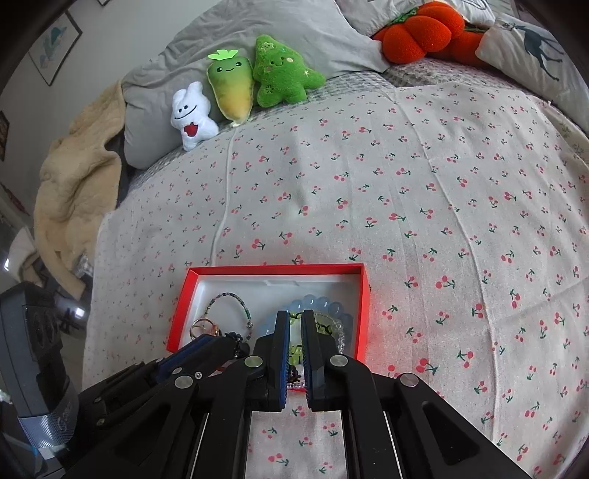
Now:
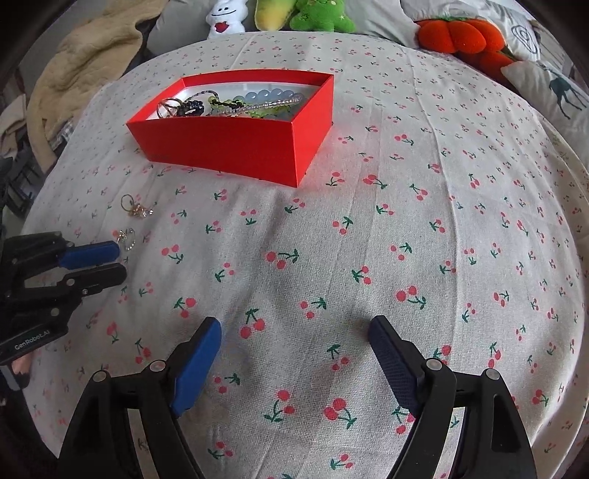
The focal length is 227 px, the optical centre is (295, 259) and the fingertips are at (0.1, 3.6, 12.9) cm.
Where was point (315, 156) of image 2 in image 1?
[367, 348]
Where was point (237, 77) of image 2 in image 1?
[253, 271]
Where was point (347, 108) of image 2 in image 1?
[379, 258]
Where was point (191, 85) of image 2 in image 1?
[205, 274]
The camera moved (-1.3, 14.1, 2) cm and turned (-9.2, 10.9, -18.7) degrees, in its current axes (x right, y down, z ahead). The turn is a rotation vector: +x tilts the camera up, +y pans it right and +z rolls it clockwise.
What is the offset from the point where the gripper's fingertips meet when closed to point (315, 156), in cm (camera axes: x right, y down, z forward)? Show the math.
Same point in image 1: (367, 348)
Lens distortion: too large to triangulate
Estimated depth ~ 17.0 cm
Right of the camera ~ 1.6 cm
Down from the camera ~ -8.4 cm
From the fingertips = (right, down, depth) - fingertips = (1.6, -8.4, 17.0) - (0.1, 3.6, 12.9) = (1.5, -12.0, 4.1) cm
Would the fingertips close on that exact spot? no
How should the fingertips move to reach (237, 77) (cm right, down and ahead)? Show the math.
Same point in image 1: (253, 271)
Lens distortion: too large to triangulate
Estimated depth ~ 16.6 cm
Right of the camera ~ -5.7 cm
Down from the camera ~ -17.9 cm
From the fingertips = (right, down, depth) - fingertips = (-5.7, -17.9, 16.6) - (0.1, 3.6, 12.9) = (-5.8, -21.5, 3.7) cm
Would the fingertips close on that exact spot? no
